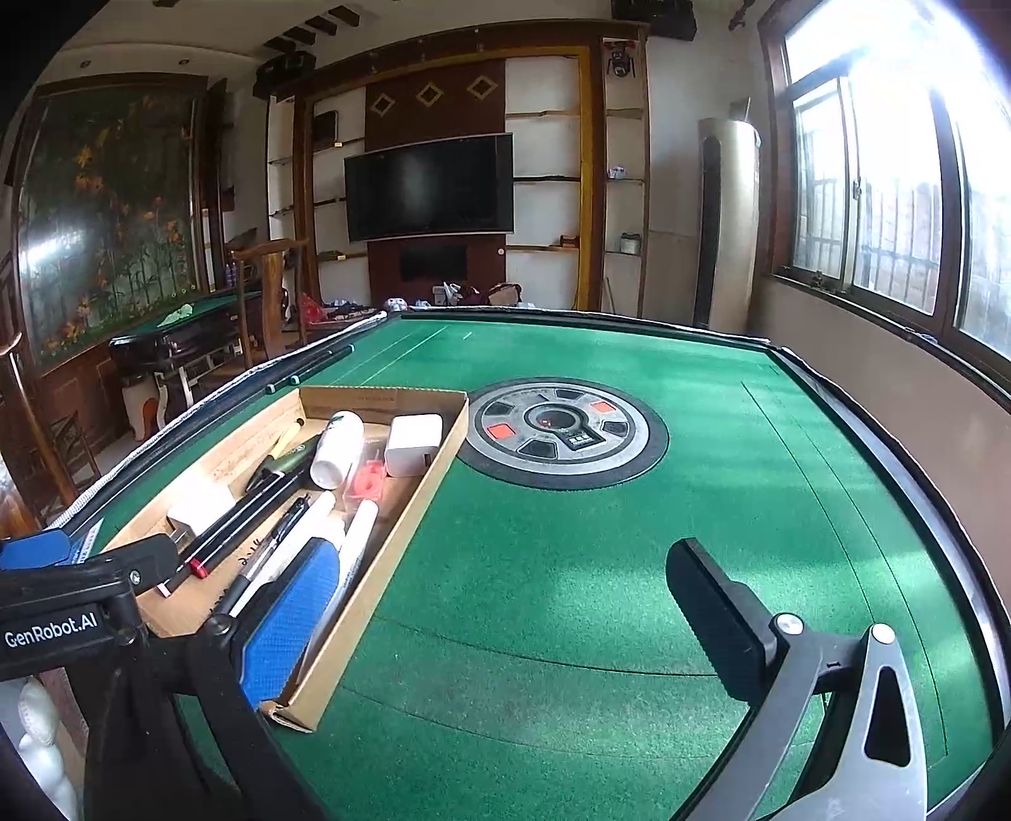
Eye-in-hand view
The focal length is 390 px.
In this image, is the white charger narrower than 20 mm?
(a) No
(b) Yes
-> (a)
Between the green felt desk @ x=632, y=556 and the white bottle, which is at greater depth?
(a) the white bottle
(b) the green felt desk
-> (a)
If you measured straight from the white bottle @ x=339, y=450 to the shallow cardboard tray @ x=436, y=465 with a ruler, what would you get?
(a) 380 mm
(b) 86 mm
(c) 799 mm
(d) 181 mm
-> (b)
